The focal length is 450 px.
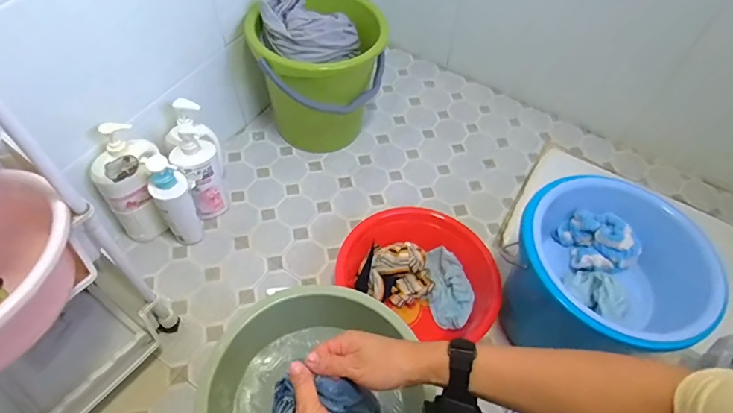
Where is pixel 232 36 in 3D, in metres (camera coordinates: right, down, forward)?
(-0.311, -0.395, 1.042)

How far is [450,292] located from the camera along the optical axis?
38.56 inches

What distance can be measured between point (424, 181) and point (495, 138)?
11.11 inches

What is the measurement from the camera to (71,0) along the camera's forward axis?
33.45 inches

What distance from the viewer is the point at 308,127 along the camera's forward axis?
1.20 meters

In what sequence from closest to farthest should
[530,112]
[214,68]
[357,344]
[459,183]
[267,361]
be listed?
[357,344] → [267,361] → [214,68] → [459,183] → [530,112]

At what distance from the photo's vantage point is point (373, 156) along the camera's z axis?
1.23 m

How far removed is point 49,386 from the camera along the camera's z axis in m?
0.82

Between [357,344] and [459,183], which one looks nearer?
[357,344]

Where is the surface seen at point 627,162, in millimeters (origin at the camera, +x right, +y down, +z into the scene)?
(745, -126, 1277)

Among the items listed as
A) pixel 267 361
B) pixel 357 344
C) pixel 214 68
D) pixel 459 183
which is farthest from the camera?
pixel 459 183

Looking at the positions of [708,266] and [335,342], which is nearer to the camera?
[335,342]

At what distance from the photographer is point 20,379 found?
2.608 feet

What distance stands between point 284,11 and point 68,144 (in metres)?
0.56

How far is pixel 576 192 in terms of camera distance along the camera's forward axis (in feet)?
2.82

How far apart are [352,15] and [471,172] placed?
0.51m

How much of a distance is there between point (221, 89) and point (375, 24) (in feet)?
1.36

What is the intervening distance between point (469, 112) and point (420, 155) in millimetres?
235

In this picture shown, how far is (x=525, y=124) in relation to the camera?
1.35 m

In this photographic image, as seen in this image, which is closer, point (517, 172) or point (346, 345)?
point (346, 345)

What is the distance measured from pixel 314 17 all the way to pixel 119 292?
73.4cm

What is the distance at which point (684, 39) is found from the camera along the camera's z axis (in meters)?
1.21

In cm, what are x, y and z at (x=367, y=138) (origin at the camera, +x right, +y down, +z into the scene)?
(0.3, -19.3, 126.6)
